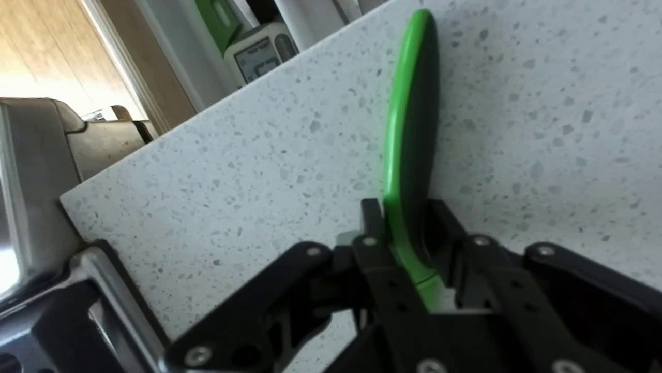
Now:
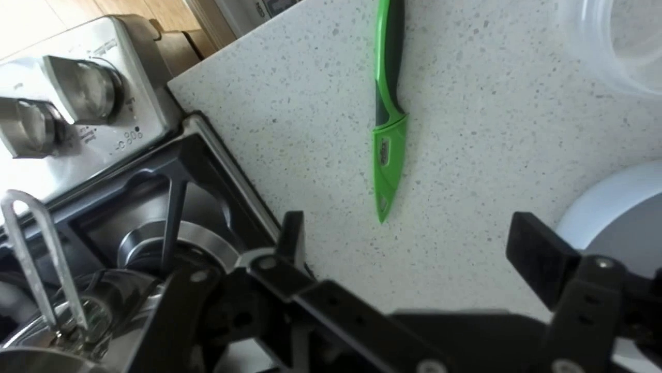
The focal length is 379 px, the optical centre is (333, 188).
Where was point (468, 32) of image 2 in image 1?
[553, 130]
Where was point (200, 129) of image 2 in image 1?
[98, 271]
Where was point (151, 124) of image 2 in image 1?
[9, 265]
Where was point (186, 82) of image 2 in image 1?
[86, 197]
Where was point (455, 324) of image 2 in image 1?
on the gripper
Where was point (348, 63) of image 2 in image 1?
[337, 178]
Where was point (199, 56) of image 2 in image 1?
hidden
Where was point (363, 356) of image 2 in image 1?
on the gripper
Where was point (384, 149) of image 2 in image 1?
hidden
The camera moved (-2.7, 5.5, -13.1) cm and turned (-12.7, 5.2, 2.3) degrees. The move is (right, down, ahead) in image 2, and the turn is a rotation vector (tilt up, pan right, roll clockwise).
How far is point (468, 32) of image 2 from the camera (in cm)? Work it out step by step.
Same point in image 1: (553, 130)
Lens distortion: small
With the camera's turn undone = (553, 130) rotated by (12.7, -5.2, -2.3) degrees = (517, 36)
Shift in x = 517 - 468 = 49 px
Pixels from centre = 517 - 333 = 184 px
Depth = (focal length × move right - pixels from centre × move ahead) / shift = (379 × (-2.7) - 184 × (-13.1)) / 49 = (-1023.3 - (-2410.4)) / 49 = 1387.1 / 49 = 28.3 cm
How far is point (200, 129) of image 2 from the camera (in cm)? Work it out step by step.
Same point in image 1: (98, 271)
Lens distortion: small
With the camera's turn undone = (98, 271) rotated by (12.7, -5.2, -2.3) degrees = (57, 198)
Shift in x = 57 - 200 = -143 px
Pixels from centre = 57 - 333 = -276 px
Depth = (focal length × move right - pixels from centre × move ahead) / shift = (379 × (-2.7) - (-276) × (-13.1)) / (-143) = (-1023.3 - 3615.6) / (-143) = -4638.9 / (-143) = 32.4 cm
